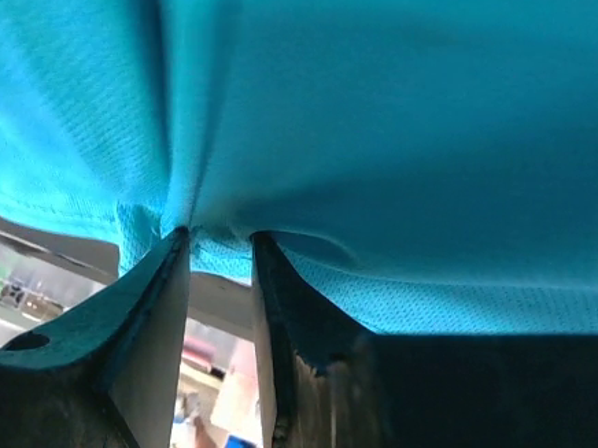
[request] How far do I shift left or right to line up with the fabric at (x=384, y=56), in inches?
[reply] 1.2 to the right
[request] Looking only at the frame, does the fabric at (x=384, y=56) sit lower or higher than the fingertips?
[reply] higher
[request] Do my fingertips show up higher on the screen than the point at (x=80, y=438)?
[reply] yes
